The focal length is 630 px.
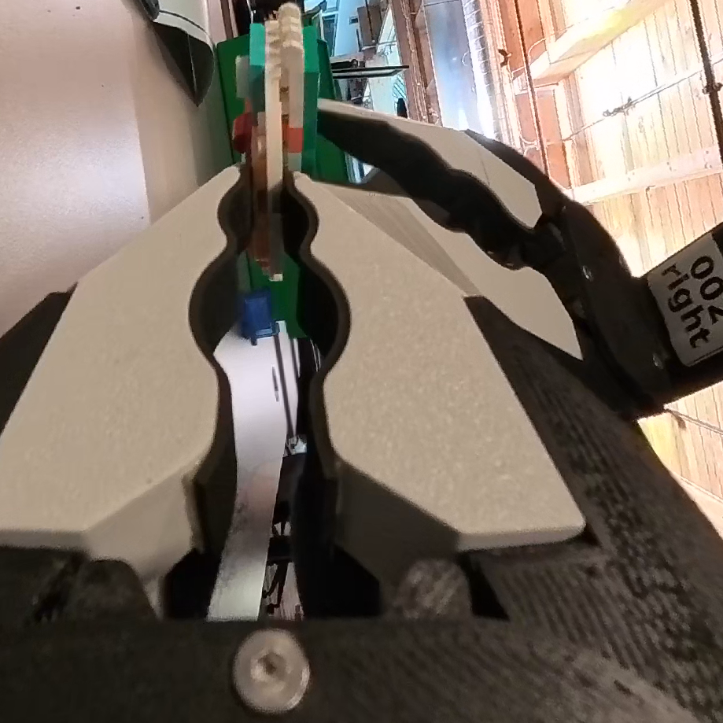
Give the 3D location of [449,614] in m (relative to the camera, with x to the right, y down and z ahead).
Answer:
(0.007, 0.021, 0.064)

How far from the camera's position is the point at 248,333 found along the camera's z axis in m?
0.464

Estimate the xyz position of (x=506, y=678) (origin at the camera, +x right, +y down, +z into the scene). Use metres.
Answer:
(0.010, 0.024, 0.058)

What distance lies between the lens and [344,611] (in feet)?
0.894

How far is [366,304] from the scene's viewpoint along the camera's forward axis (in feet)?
0.313

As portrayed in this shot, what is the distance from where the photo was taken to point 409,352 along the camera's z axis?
89 mm

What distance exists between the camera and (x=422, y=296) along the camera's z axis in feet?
0.320

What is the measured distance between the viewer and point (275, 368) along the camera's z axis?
0.650m

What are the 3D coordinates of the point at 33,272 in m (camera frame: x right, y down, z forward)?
(-0.071, -0.020, 0.127)

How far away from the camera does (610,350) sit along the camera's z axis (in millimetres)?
214

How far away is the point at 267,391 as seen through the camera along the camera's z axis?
556 mm

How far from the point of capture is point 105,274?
9.4 centimetres
